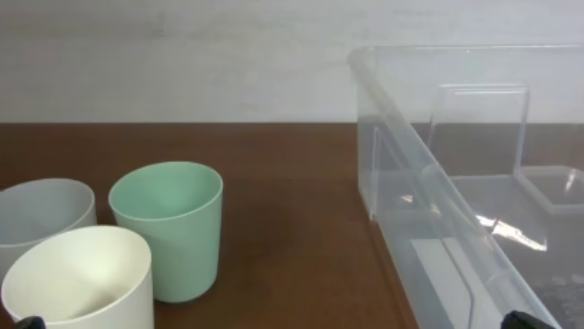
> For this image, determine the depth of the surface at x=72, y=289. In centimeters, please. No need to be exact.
28 cm
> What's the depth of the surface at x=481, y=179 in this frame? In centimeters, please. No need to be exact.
49 cm
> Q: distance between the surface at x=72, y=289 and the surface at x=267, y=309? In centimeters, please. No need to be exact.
13 cm
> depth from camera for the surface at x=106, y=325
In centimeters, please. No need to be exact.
22 cm
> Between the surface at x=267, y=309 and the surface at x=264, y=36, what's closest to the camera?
the surface at x=267, y=309
